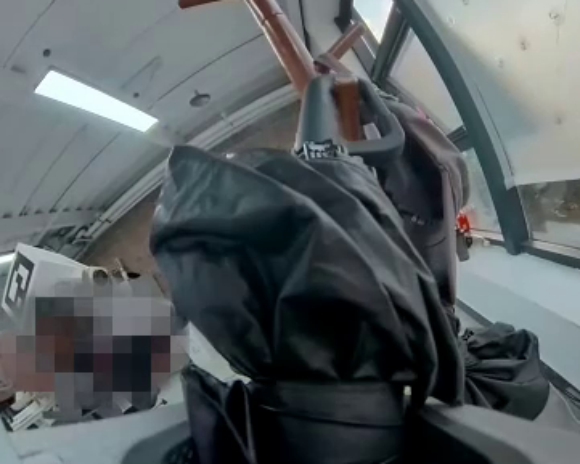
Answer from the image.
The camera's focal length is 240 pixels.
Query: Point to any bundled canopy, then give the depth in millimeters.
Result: (304,321), 71 millimetres
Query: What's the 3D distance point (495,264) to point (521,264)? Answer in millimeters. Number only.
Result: 154
